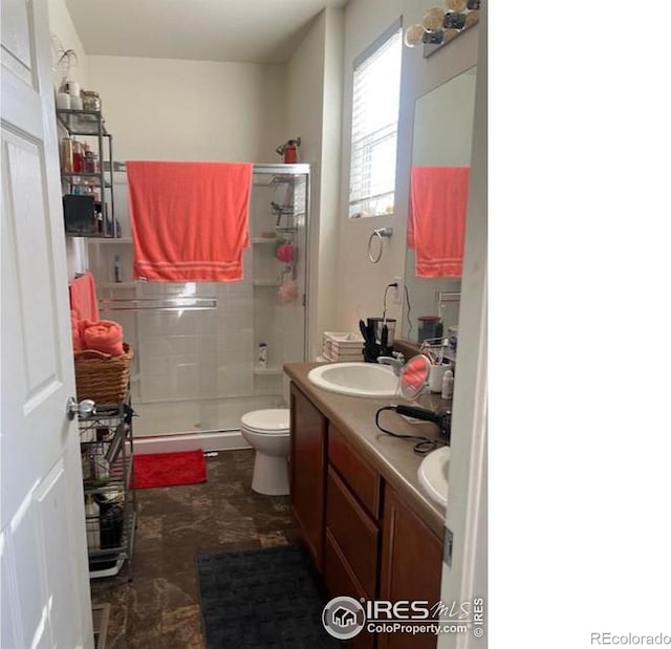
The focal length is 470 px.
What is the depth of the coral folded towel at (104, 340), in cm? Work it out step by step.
Edge pixels: (80, 338), (123, 338)
Actual span ≈ 17.5 cm
Span in the image = 123 − 80 = 43 px
Depth = focal length × actual span ÷ span in the image = 470 × 17.5 ÷ 43 = 191.3 cm
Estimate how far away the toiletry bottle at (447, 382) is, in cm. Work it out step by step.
Edge pixels: (449, 369), (446, 399)
Actual span ≈ 11.1 cm
Span in the image = √((449 − 446)² + (399 − 369)²) = 30 px
Depth = focal length × actual span ÷ span in the image = 470 × 11.1 ÷ 30 = 173.9 cm
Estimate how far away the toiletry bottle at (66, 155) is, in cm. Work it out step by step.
Edge pixels: (66, 138), (67, 173)
Actual span ≈ 16.3 cm
Span in the image = √((67 − 66)² + (173 − 138)²) = 35 px
Depth = focal length × actual span ÷ span in the image = 470 × 16.3 ÷ 35 = 218.9 cm
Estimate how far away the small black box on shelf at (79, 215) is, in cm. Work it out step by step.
Edge pixels: (79, 194), (79, 236)
Actual span ≈ 18.9 cm
Span in the image = 236 − 194 = 42 px
Depth = focal length × actual span ÷ span in the image = 470 × 18.9 ÷ 42 = 211.5 cm
